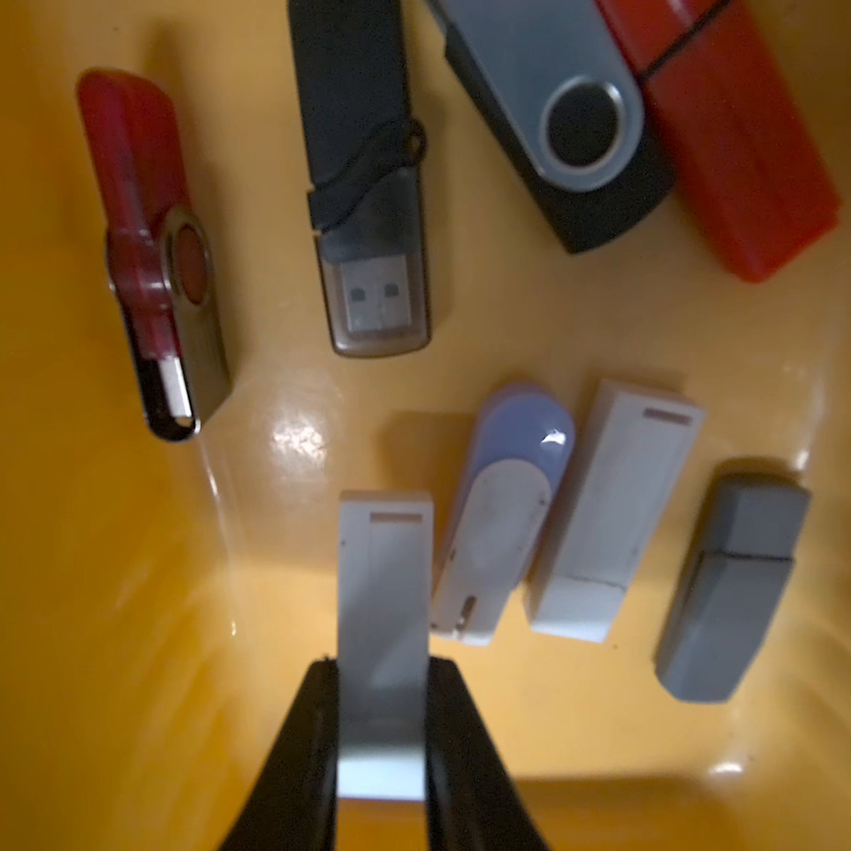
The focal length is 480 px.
Estimate depth: the dark red usb flash drive at pixel column 760, row 193. I need it in inches. Answer: ~3.0 inches
Where do I need to move, side to side and up and down, to be pointing at the dark red usb flash drive at pixel column 760, row 193 in inches? Answer: right 2.5 inches; up 3.3 inches
